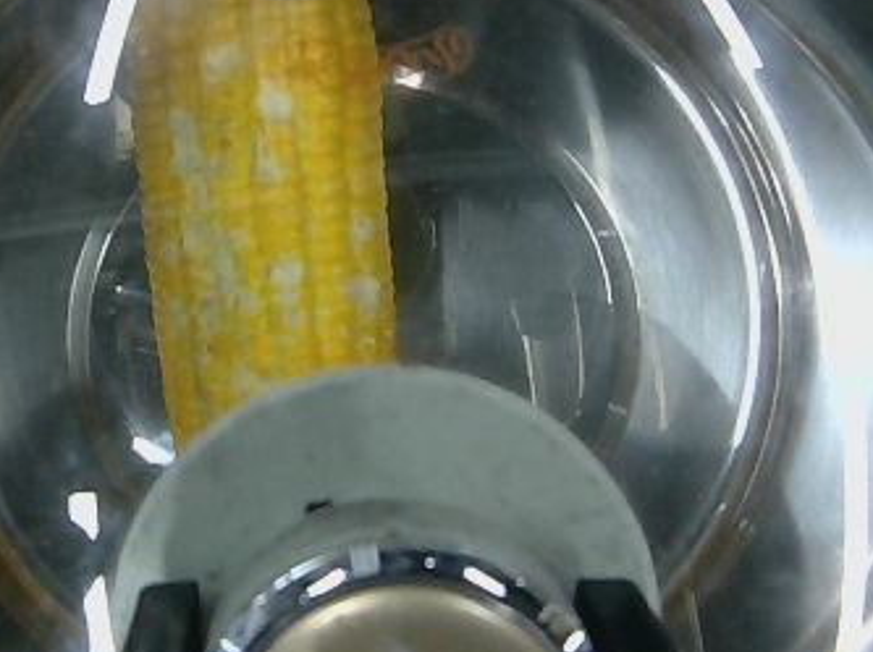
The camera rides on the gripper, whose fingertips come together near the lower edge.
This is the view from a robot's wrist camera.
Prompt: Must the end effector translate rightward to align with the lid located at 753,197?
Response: Yes.

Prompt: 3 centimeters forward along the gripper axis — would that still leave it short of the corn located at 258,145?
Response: Yes.

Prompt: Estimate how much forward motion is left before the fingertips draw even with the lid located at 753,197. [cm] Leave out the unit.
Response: 9.5

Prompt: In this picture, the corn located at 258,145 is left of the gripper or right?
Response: left

